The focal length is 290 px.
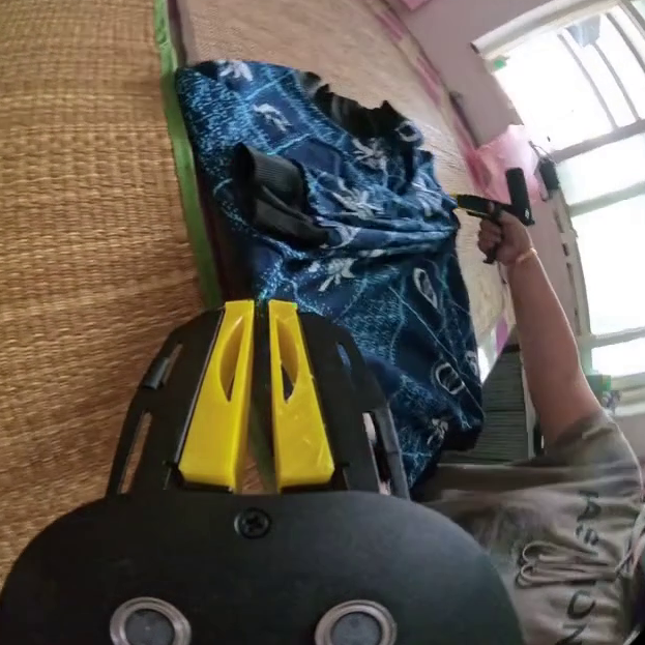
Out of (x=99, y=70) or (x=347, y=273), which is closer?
(x=99, y=70)

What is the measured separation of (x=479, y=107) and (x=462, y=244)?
137.1 cm

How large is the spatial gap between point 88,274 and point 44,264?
35 mm

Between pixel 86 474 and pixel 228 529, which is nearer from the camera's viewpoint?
pixel 228 529

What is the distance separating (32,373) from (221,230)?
0.19 metres

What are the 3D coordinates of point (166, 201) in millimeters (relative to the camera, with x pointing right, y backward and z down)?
(-126, -203, -100)

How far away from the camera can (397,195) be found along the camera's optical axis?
45.2 centimetres

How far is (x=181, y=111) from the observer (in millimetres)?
214

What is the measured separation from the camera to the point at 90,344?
0.16 meters

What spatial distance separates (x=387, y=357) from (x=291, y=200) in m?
0.24

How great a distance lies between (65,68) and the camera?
0.13 meters

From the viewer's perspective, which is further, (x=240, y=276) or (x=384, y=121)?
(x=384, y=121)

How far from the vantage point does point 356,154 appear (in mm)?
408

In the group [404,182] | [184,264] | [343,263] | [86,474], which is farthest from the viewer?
[404,182]

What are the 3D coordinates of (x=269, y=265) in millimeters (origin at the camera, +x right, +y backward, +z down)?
(-46, -253, -50)

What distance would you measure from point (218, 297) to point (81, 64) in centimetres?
27.4

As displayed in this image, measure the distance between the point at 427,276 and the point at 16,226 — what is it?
54.5 cm

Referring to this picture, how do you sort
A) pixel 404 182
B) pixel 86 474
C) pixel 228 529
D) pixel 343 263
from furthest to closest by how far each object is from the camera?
pixel 404 182 → pixel 343 263 → pixel 86 474 → pixel 228 529

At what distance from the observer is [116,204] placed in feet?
0.57

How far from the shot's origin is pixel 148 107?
191mm

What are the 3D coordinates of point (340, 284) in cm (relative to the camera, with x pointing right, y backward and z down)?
(2.1, -33.5, -4.3)

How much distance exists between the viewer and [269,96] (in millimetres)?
300

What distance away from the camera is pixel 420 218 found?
18.44 inches
